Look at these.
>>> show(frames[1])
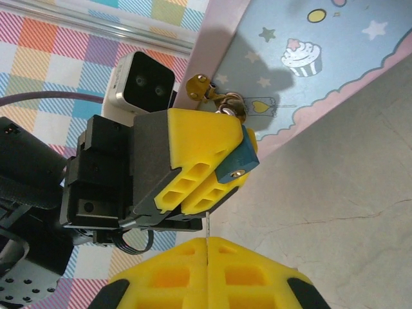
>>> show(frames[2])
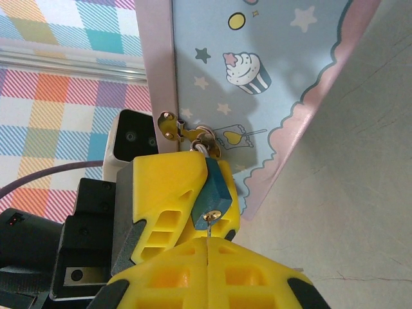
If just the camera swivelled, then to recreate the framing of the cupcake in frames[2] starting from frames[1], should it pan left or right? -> right
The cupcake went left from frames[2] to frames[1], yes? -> no
